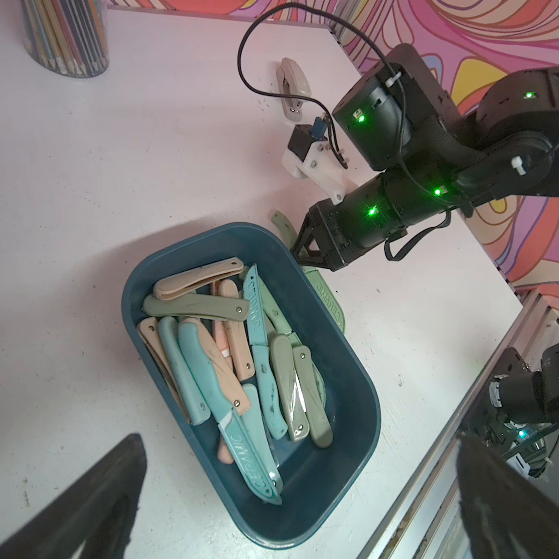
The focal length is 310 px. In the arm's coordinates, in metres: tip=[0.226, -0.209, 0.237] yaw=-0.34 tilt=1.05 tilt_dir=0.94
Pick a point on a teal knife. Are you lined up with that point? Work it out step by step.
Teal knife: pixel (231, 426)
Where the gripper would land, going straight down: (194, 458)
Gap right in the image ≈ 0.035 m
Gap up in the image ≈ 0.024 m
Image right, in the arm's axes = (cos(yaw), sin(yaw)) = (cos(-0.34), sin(-0.34)) = (0.943, -0.333)
Image up, in the arm's axes = (-sin(yaw), cos(yaw)) = (0.333, 0.943)
Move = gap right × image right + gap up × image up = 0.035 × (0.943, -0.333) + 0.024 × (0.333, 0.943) = (0.041, 0.011) m
Goal = tip + move = (0.226, -0.209) + (0.041, 0.011) = (0.267, -0.198) m
Distance to move = √(0.041² + 0.011²) = 0.042 m
Lined up (within 0.02 m)? 0.042 ≥ 0.02, so no
